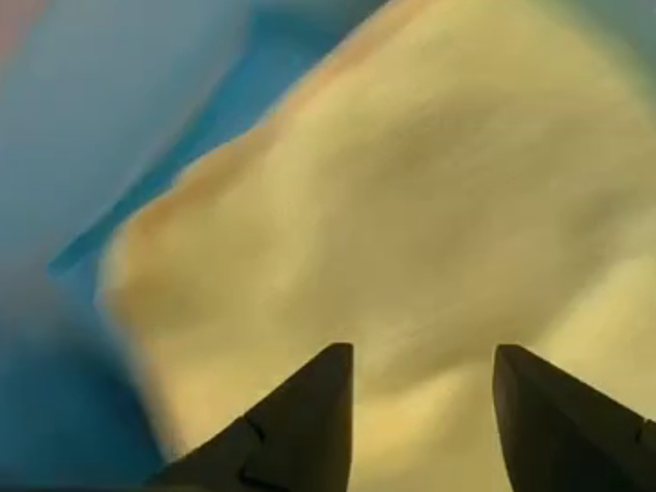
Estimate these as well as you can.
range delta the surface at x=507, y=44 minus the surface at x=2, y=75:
-2.5 inches
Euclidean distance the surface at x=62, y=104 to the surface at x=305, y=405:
6.8 inches
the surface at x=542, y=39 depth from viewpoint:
5.9 inches
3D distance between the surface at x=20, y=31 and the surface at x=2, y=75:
0.7 inches
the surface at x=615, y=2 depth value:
6.1 inches
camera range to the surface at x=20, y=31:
8.3 inches
